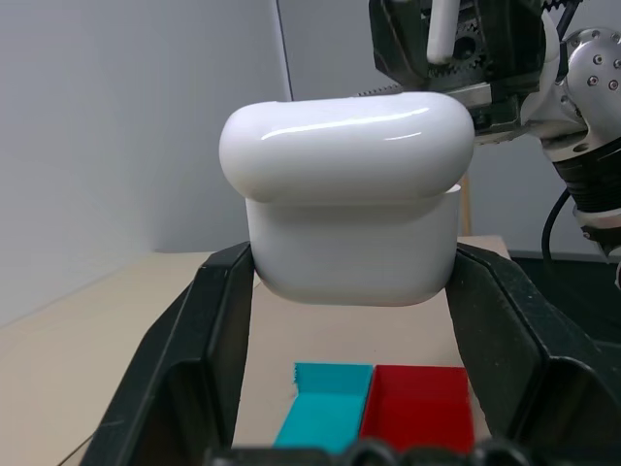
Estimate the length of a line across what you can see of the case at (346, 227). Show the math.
Actual size ~ 4.7 cm
Opposite edges: (346, 98), (346, 305)
Size in the image = 305 - 98 = 207 px
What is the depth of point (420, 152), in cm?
6.7
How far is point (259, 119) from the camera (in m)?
0.073
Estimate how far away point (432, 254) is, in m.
0.084
